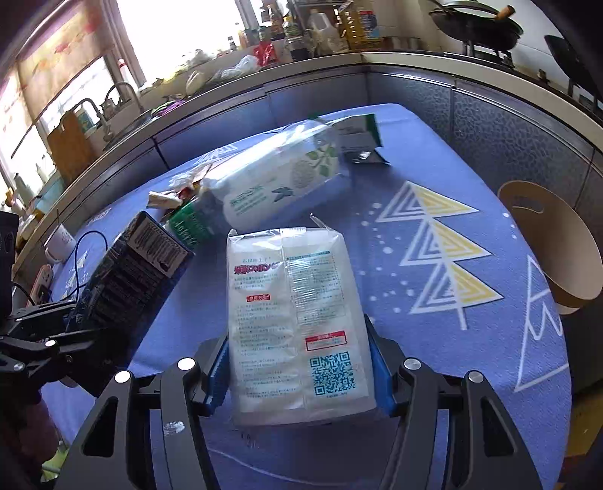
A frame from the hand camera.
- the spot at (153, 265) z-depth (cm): 11
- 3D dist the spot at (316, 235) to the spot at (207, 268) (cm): 13
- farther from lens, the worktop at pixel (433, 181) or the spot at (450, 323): worktop at pixel (433, 181)
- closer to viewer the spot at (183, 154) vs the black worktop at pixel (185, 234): not found
